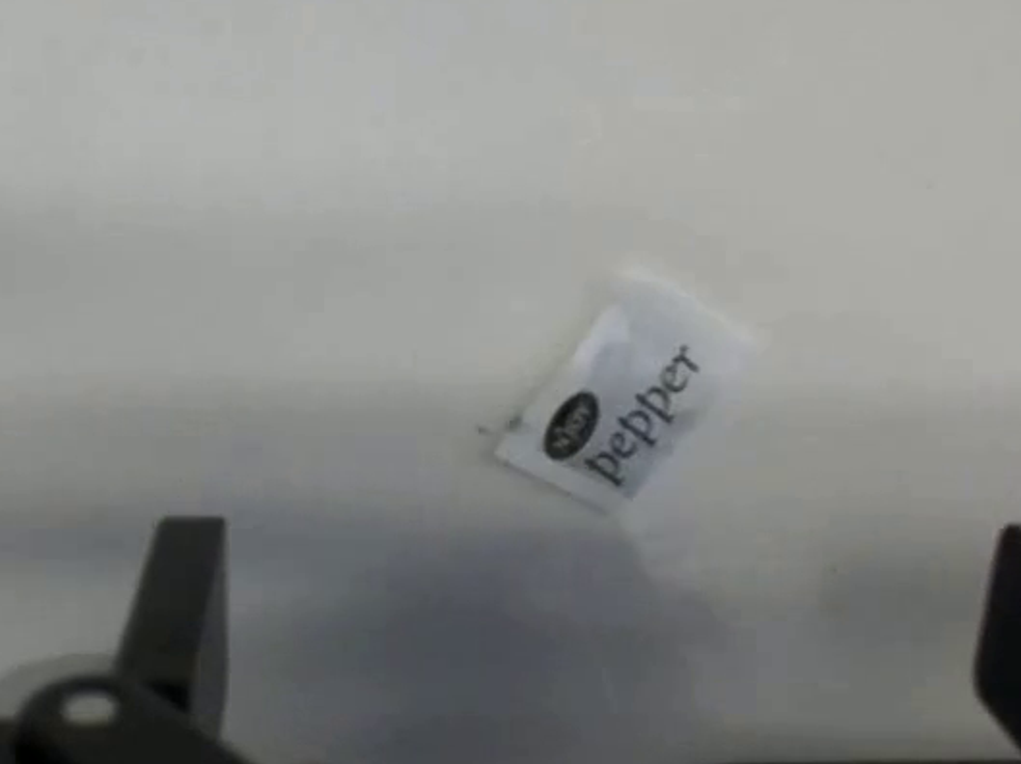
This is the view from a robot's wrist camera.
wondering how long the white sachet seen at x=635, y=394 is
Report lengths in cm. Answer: 3.9
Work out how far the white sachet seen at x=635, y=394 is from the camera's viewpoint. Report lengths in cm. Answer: 22.5
